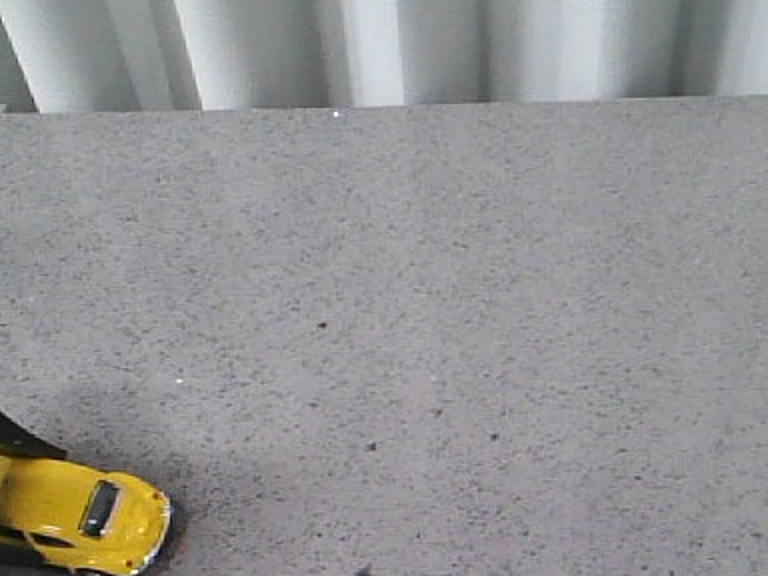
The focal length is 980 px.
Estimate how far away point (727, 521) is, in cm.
43.3
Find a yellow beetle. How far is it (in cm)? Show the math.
Location: (95, 525)
Edge pixels: (41, 552), (71, 463)
Apparent span = √((71 − 41)² + (552 − 463)²) = 94 px
Actual span ≈ 4.2 cm
Distance = focal length × actual span / apparent span = 980 × 4.2 / 94 = 43.8 cm
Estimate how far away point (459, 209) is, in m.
0.59
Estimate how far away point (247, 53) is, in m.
0.68
